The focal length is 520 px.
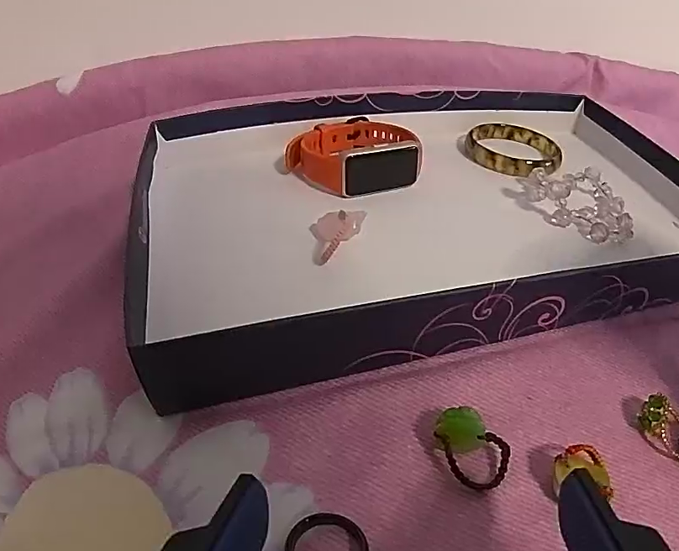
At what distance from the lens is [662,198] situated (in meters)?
0.277

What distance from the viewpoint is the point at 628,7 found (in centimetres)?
38.5

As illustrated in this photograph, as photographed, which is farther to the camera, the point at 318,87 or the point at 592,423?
the point at 318,87

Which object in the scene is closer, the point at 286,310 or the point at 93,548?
the point at 93,548

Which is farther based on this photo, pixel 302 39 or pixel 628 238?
pixel 302 39

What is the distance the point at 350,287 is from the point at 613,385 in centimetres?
10.8

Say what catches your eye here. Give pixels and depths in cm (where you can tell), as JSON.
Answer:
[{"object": "dark blue box", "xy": [450, 343], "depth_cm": 17.4}, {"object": "orange watch", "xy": [357, 159], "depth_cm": 24.8}, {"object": "black ring", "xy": [292, 549]}, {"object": "brown bangle", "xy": [513, 169]}]

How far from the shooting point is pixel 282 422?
15.7 centimetres

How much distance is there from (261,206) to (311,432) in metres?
0.133

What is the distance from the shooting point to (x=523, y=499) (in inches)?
5.24

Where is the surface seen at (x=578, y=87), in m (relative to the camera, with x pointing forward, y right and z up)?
(0.407, 0.206, 0.176)

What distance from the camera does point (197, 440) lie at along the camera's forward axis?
0.150 m

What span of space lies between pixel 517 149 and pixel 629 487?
23.9 centimetres

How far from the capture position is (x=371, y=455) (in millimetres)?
147

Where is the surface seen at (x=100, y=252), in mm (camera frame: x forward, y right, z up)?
(224, -112, 14)

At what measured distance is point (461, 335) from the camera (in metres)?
0.173

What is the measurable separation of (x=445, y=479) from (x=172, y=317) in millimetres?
117

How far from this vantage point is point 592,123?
0.332 m
